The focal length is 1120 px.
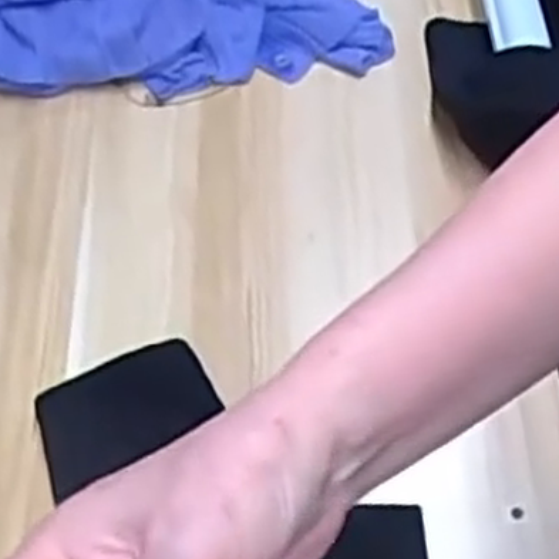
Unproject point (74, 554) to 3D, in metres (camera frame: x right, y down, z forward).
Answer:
(-0.055, 0.073, 0.298)

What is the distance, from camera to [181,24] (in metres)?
0.873

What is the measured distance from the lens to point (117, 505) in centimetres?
30.2

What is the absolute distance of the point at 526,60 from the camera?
763mm

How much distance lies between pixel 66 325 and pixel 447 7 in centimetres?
39.7

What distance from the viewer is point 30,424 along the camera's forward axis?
0.701 metres

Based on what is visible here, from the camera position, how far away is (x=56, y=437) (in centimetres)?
68.2

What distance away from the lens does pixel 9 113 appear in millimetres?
868

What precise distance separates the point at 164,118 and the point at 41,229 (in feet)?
0.453

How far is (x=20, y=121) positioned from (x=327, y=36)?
0.812 ft

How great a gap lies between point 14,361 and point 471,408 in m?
0.444

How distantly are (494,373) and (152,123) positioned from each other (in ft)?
1.817

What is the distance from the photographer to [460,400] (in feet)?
1.131

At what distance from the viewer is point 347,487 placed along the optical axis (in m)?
0.326

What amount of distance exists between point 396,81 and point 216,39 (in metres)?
0.144

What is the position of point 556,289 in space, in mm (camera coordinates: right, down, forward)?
(86, 3, 351)

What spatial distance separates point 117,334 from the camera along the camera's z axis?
0.746 metres

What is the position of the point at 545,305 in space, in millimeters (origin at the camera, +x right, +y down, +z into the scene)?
(83, 8, 352)
